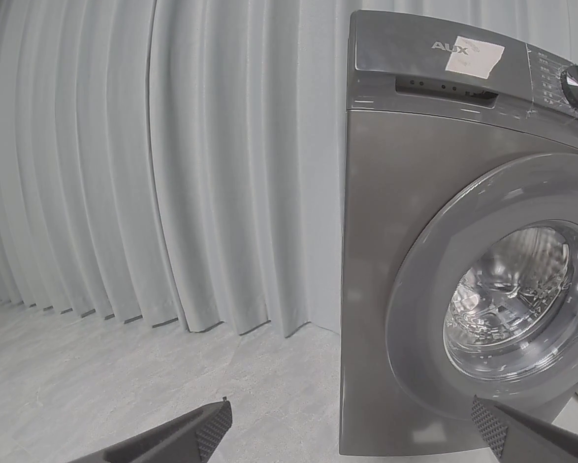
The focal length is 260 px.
Quick one: the spot at pixel column 247, row 456 or the spot at pixel column 397, row 177, which is farther out from the camera?

I think the spot at pixel column 247, row 456.

Tell which is farther away: the spot at pixel column 454, row 461 or the spot at pixel column 394, row 305.

The spot at pixel column 454, row 461 is the more distant one.

camera to the spot at pixel column 363, row 153 distance pls

Close to 0.281 metres.

How far into the scene is the spot at pixel column 542, row 129, counting from the camera?

Roughly 0.209 metres.

How far away does the spot at pixel column 160, row 292 sit from the point where this was shot?

About 1.046 metres.

how far between the spot at pixel column 397, row 177 and the spot at pixel column 394, row 305

Around 0.156 metres.

